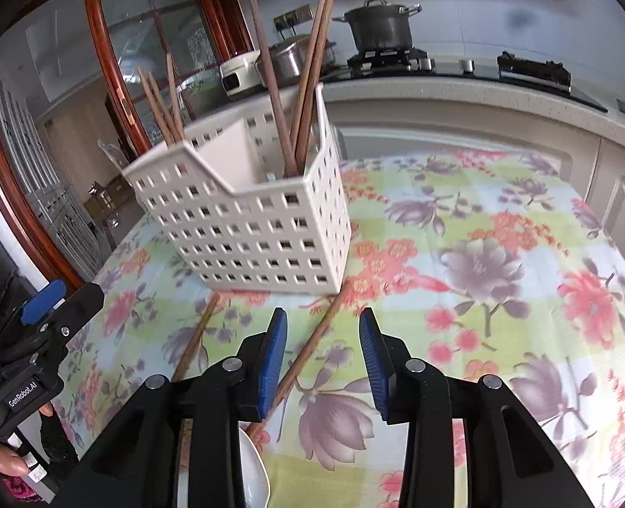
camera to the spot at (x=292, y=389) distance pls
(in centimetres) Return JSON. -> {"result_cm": 16.1}
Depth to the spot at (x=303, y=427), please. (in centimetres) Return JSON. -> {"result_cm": 14.0}
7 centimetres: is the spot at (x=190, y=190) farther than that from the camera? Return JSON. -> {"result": true}
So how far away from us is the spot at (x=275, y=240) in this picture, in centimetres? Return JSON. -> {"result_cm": 17.6}
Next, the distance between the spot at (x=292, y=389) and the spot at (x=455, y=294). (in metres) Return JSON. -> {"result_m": 0.141}
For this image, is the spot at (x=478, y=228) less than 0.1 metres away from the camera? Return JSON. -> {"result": false}
